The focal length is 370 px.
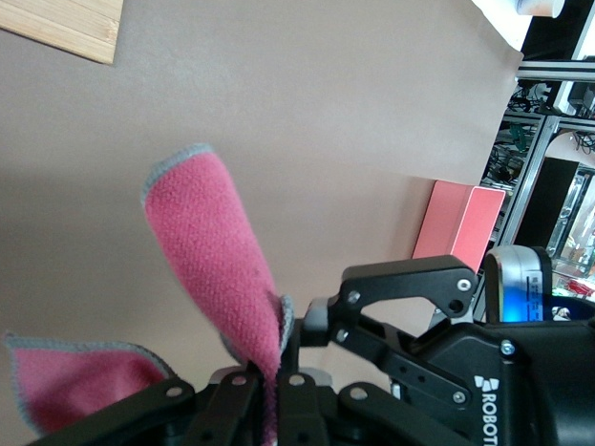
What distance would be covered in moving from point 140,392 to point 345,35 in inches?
23.75

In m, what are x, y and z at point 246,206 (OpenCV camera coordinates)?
(-0.077, -0.025, 0.564)

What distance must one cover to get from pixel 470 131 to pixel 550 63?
1.203 ft

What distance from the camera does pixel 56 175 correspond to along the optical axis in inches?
15.05

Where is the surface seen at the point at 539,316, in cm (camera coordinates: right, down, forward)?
(15.2, 5.9, 22.9)

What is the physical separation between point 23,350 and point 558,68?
1.385m

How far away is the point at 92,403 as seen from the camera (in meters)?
0.148

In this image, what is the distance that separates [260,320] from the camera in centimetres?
13.4

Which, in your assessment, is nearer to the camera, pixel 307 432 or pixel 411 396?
pixel 307 432

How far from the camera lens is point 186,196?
0.132 metres

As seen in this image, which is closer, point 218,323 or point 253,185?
point 218,323

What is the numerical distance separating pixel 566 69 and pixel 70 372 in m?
1.376

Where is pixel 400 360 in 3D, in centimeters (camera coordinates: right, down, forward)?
(5.1, 6.9, 18.3)

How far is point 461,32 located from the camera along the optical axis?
0.820m

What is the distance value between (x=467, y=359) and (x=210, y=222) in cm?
13.7

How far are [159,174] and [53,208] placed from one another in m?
0.333

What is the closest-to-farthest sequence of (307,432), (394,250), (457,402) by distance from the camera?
(307,432) < (457,402) < (394,250)

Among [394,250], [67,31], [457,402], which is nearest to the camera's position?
[457,402]

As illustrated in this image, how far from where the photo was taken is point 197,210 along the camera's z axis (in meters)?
0.132

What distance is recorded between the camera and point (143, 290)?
0.490 m

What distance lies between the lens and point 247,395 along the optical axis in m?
0.111

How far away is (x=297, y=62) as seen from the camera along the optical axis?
542 mm

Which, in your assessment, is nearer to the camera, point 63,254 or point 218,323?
point 218,323
